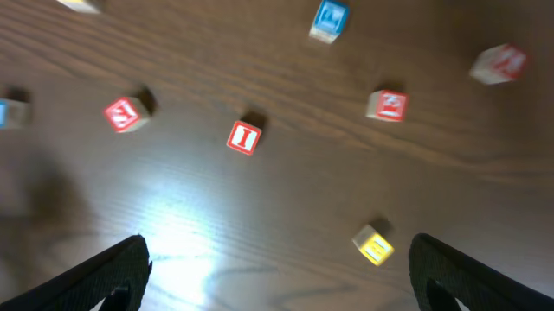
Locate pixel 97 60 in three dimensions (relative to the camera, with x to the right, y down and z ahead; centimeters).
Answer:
(-20.6, -11.0, 32.4)

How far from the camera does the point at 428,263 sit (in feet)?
0.27

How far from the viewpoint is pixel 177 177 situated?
34.5 centimetres

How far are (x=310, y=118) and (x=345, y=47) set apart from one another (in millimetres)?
92

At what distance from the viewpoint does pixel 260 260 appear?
36.1 cm

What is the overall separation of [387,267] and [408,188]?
0.353 ft

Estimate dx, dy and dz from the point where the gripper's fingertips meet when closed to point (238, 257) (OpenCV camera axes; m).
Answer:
(-0.046, 0.099, 0.265)

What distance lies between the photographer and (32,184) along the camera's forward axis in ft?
1.12

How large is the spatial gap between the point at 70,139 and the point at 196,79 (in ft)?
0.56

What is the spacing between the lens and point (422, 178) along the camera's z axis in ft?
1.15

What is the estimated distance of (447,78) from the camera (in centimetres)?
33.5

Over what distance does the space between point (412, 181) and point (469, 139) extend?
8.7cm

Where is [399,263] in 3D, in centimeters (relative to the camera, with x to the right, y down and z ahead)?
(16.4, 14.3, 36.5)

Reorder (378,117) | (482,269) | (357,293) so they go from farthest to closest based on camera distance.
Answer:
(357,293) > (378,117) > (482,269)

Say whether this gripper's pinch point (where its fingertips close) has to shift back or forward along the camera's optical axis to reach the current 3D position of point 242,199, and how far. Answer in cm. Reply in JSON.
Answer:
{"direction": "forward", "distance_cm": 25.5}

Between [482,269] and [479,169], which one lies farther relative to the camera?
[479,169]

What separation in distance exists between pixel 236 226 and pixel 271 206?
0.168ft

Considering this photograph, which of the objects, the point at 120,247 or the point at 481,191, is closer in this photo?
the point at 120,247

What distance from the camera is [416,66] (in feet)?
1.09

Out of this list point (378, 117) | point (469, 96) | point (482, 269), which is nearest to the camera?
point (482, 269)

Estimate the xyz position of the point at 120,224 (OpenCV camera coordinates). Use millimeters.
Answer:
(-193, 88, 351)

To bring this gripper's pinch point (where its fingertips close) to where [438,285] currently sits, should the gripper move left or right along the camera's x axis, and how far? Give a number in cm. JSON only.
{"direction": "right", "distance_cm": 4.6}

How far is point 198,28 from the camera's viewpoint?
1.057ft

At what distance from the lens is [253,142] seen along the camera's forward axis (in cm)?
31.0

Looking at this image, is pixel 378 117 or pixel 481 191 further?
pixel 481 191

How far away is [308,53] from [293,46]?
1.9 centimetres

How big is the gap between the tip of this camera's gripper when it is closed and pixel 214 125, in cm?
26.2
